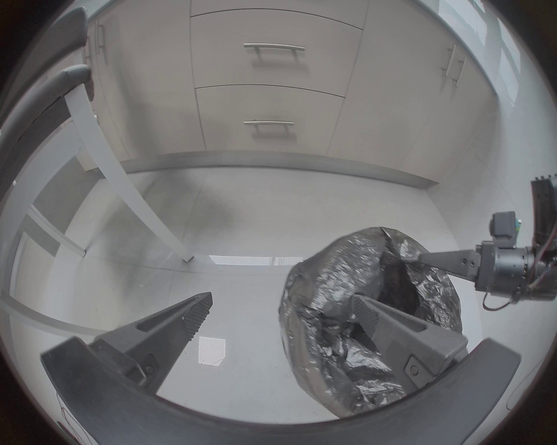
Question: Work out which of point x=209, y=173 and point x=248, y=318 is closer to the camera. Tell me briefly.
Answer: point x=248, y=318

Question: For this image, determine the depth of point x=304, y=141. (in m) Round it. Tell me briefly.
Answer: Looks like 0.50 meters.

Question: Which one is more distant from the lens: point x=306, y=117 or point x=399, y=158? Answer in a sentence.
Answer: Point x=399, y=158 is more distant.

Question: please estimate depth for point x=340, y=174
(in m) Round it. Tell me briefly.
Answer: Estimated at 0.68 meters.

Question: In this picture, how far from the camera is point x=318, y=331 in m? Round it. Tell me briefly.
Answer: Close to 0.11 meters.

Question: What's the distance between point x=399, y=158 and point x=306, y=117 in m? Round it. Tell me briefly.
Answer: 0.47 meters or so.

